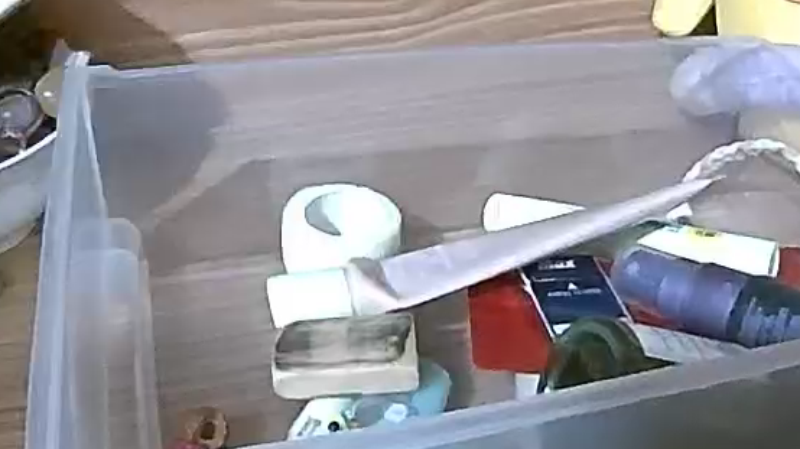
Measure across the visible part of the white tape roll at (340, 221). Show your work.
True size ≈ 3.9 cm
Edge pixels: (281, 231), (400, 218)
Apparent size = √((400 − 281)² + (231 − 218)²) = 120 px
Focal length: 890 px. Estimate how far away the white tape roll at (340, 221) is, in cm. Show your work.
Distance = focal length × true size / apparent size = 890 × 3.9 / 120 = 28.9 cm
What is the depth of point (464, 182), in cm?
32.6
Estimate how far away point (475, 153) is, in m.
0.319
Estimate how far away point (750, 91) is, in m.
0.331
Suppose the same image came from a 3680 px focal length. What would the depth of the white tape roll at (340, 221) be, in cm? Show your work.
Distance = focal length × true size / apparent size = 3680 × 3.9 / 120 = 119.6 cm
